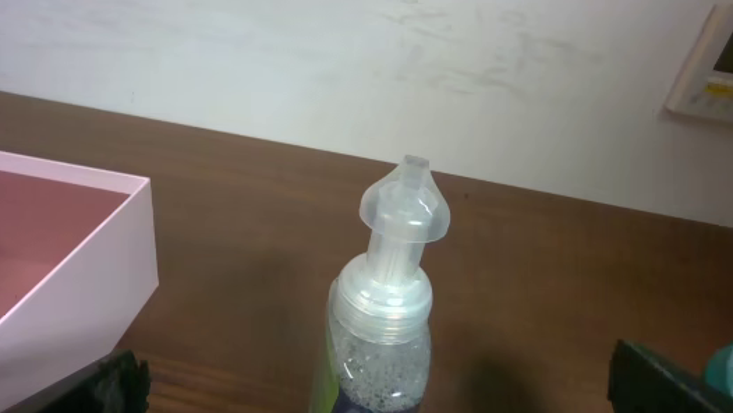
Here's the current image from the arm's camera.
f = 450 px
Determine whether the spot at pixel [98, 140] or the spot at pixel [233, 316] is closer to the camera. spot at pixel [233, 316]
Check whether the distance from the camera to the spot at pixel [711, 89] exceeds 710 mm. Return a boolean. False
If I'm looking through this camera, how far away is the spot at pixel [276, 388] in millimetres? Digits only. 286
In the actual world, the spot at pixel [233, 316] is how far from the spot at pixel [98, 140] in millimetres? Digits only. 346
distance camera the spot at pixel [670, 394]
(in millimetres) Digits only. 74
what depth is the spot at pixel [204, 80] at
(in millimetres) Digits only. 591
